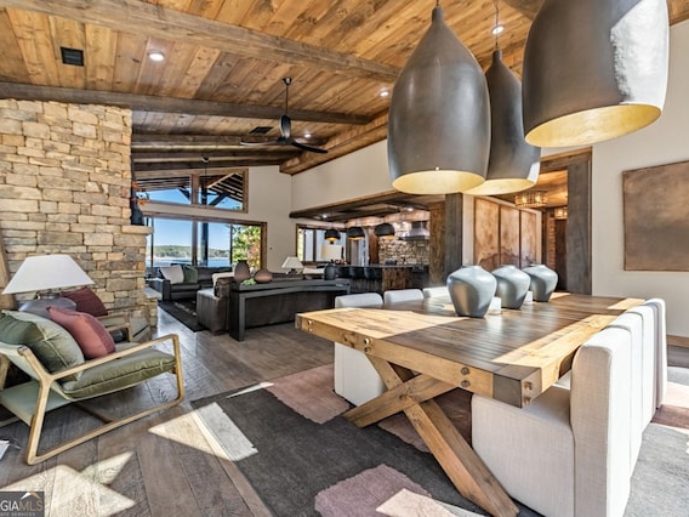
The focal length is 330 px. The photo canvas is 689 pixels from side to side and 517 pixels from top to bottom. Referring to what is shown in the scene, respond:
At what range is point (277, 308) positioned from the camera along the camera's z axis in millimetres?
5225

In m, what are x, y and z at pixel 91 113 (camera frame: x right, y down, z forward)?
(-3.27, -1.88, 4.36)

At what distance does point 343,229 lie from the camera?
475 inches

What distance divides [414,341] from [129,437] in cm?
189

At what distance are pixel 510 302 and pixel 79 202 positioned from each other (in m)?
5.06

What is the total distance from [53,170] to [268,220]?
579 cm

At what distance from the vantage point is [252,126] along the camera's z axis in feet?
22.2

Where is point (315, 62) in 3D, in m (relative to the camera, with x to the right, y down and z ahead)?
(-0.33, -2.30, 3.85)

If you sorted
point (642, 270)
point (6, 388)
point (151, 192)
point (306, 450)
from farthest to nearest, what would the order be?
point (151, 192) > point (642, 270) > point (6, 388) > point (306, 450)

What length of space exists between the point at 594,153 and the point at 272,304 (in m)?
4.91

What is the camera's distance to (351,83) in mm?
5026

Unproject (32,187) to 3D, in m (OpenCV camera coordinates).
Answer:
(-3.68, -0.84, 3.99)

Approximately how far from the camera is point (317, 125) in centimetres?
701

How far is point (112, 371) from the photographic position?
2.18 meters

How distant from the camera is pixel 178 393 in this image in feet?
8.23

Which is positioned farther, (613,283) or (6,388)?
(613,283)

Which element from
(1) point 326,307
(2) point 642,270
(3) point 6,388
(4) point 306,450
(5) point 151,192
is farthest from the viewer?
(5) point 151,192

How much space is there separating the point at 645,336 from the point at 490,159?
51.7 inches

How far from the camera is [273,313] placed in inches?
205

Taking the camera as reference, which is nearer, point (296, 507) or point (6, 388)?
point (296, 507)

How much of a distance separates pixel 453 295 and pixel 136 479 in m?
1.95

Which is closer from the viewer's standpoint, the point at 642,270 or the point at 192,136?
the point at 642,270

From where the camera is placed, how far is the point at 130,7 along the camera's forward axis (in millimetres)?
2851
